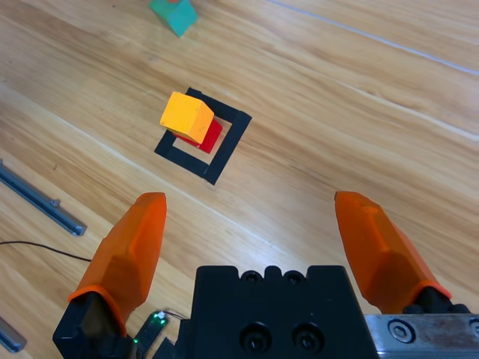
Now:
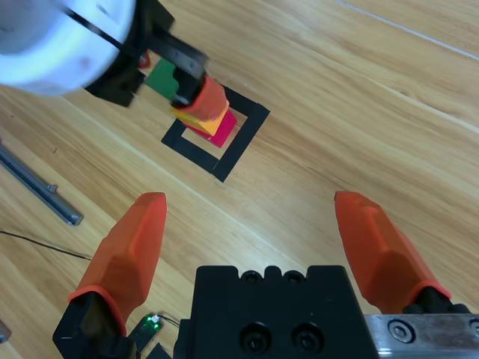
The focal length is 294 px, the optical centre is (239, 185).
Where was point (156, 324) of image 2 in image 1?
[162, 320]
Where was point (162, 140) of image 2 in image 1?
[155, 151]
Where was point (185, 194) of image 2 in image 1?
[180, 199]
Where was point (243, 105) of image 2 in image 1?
[227, 113]
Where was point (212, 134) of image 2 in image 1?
[201, 141]
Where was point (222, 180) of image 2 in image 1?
[213, 183]
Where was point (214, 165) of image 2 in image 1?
[205, 170]
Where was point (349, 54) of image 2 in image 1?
[319, 60]
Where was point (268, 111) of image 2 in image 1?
[250, 117]
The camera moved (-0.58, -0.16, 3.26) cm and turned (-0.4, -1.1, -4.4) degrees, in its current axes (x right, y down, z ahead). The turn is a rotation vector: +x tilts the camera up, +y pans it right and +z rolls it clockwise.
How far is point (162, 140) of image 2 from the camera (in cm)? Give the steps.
In image 1: (155, 151)
Lens distortion: small
Corrected for the turn = (155, 151) rotated by (0.4, 1.1, 4.4) degrees = (164, 143)
Shift in y = 143 - 140 = 3 px, too small to triangulate
Depth by eye ≈ 37.8 cm
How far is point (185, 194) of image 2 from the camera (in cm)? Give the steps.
In image 1: (180, 199)
Lens distortion: small
Corrected for the turn = (180, 199) rotated by (0.4, 1.1, 4.4) degrees = (185, 193)
Shift in y = 193 - 194 = -1 px, too small to triangulate
Depth by eye ≈ 36.1 cm
